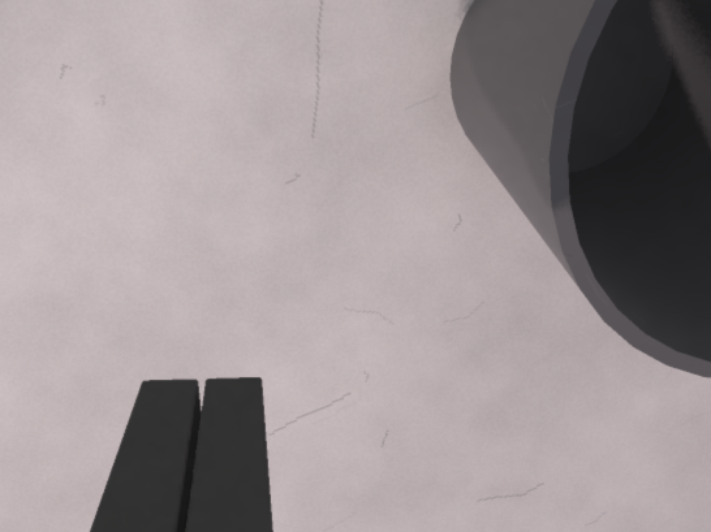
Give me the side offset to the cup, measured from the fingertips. 4.0 in right
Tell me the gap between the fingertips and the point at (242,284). 4.9 in
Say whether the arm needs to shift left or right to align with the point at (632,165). right
